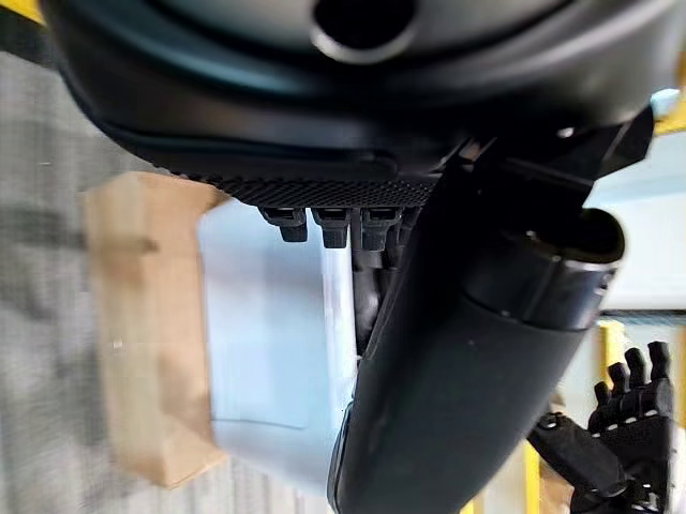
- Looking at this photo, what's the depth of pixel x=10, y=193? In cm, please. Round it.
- 49 cm
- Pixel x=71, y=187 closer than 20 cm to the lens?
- no
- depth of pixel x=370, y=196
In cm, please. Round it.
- 9 cm
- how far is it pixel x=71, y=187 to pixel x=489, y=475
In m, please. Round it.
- 0.74 m
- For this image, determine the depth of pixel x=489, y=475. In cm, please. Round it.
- 7 cm
